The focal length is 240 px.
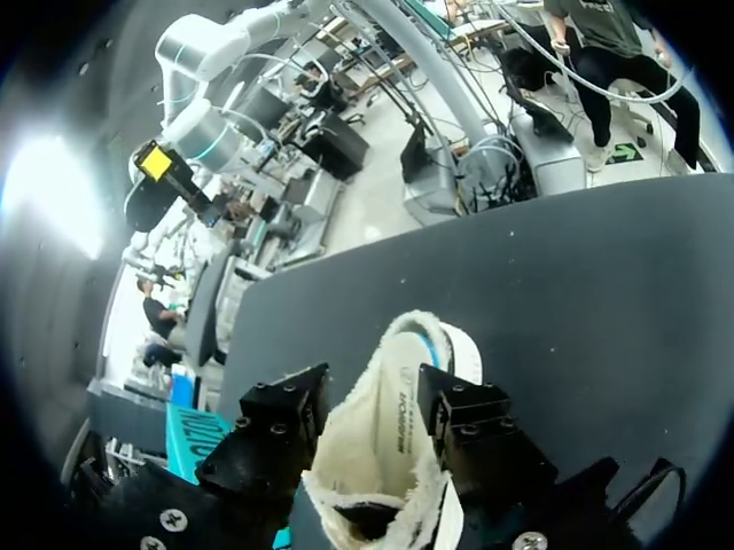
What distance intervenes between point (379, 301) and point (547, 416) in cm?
20.8

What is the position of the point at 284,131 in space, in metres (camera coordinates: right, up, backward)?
(-0.810, 1.375, -1.801)

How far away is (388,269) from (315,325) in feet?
0.445

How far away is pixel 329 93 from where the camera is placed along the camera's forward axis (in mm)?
2307

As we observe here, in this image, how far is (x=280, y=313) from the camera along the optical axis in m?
0.424

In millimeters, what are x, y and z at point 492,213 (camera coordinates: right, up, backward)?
(121, 69, -219)

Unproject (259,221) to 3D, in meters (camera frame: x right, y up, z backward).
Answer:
(-1.527, 0.803, -2.934)

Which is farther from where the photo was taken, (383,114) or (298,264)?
(383,114)

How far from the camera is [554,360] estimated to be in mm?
135

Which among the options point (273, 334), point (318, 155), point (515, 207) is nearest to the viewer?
point (515, 207)

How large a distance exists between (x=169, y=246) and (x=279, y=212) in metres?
1.886

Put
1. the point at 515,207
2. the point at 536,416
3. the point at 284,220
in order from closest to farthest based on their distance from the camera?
the point at 536,416 → the point at 515,207 → the point at 284,220

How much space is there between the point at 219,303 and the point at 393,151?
171.2 cm

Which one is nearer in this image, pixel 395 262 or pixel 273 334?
pixel 395 262

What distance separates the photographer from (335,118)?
182.3cm

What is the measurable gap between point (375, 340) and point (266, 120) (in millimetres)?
2189

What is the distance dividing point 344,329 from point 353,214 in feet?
5.276

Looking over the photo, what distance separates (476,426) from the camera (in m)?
0.066

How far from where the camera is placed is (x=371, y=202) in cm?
171.3

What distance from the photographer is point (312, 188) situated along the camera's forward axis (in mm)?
1874

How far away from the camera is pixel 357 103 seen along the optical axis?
10.063 ft

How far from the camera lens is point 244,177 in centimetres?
176.5

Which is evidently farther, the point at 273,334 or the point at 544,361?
the point at 273,334
